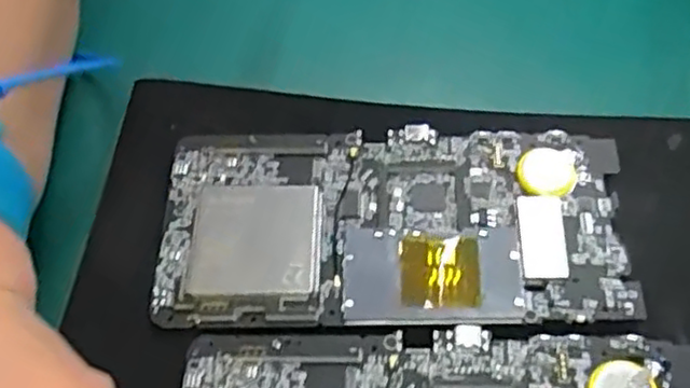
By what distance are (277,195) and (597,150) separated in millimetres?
113

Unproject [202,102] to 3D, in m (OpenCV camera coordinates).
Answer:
(-0.053, -0.034, 0.280)

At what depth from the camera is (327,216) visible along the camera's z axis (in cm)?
24.4

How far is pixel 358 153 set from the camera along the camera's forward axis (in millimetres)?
257

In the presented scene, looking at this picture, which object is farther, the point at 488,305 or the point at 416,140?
the point at 416,140

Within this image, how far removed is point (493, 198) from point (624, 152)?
0.052 m

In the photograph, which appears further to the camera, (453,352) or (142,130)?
(142,130)

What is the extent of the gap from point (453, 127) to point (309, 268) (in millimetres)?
76

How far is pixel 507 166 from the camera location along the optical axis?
0.250m

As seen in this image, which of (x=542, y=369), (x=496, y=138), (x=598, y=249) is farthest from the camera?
(x=496, y=138)

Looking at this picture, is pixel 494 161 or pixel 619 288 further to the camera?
pixel 494 161

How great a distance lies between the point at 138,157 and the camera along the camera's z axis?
0.888 ft

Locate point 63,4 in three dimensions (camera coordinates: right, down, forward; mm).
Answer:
(-109, -74, 296)

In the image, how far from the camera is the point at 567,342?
0.213 m

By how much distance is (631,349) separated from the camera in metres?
0.209

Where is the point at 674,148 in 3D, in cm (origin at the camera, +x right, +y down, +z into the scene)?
(12.1, -1.7, 25.6)

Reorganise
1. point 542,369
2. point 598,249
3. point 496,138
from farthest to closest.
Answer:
point 496,138, point 598,249, point 542,369

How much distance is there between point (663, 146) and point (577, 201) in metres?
0.044

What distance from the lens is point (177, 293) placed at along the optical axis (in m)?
0.233

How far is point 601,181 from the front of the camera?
0.244 m

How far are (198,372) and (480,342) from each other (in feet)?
0.285

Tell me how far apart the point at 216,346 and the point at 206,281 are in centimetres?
2.1

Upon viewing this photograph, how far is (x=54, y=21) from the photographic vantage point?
298mm
